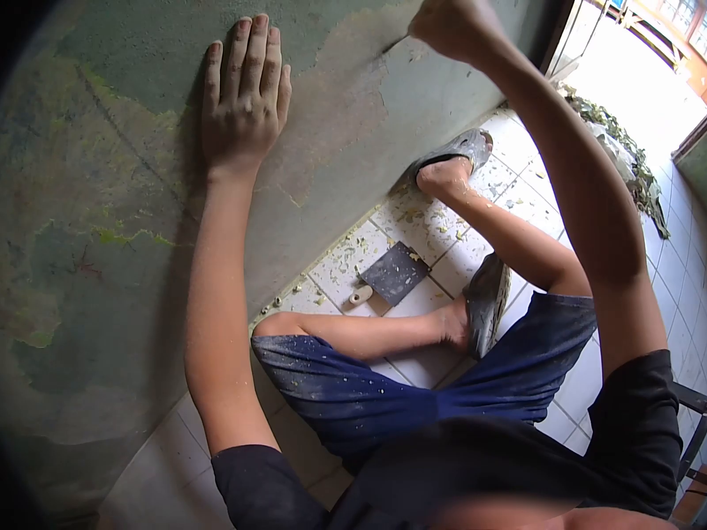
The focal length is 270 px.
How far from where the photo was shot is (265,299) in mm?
657

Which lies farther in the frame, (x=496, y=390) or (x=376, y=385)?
(x=376, y=385)

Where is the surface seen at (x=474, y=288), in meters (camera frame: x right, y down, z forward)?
(0.263, 0.051, 0.551)

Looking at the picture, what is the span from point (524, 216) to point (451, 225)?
0.233 m

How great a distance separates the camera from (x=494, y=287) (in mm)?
523

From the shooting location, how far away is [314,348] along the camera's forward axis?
51.1 centimetres

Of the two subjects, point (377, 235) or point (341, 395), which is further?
point (377, 235)

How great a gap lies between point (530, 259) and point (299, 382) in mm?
515

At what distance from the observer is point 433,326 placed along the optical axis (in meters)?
0.560

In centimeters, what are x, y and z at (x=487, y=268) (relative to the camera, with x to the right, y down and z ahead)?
(29.1, 0.8, 54.5)

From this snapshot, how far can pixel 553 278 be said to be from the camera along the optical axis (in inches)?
16.60

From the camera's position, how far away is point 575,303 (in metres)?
0.365

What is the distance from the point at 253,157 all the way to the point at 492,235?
1.605ft

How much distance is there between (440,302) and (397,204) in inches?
11.10

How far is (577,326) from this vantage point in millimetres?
362

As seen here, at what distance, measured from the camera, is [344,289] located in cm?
67.0

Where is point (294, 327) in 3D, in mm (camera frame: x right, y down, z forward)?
(-122, 126, 536)

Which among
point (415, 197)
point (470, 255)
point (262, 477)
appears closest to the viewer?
point (262, 477)

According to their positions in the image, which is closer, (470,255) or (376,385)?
(376,385)

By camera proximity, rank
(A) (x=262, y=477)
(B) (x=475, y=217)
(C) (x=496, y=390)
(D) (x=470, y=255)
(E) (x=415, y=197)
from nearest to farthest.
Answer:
(A) (x=262, y=477)
(C) (x=496, y=390)
(B) (x=475, y=217)
(D) (x=470, y=255)
(E) (x=415, y=197)

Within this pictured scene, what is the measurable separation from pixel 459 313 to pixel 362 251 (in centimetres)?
28.3

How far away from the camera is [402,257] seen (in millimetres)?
665

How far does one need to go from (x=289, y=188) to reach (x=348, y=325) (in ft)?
0.967
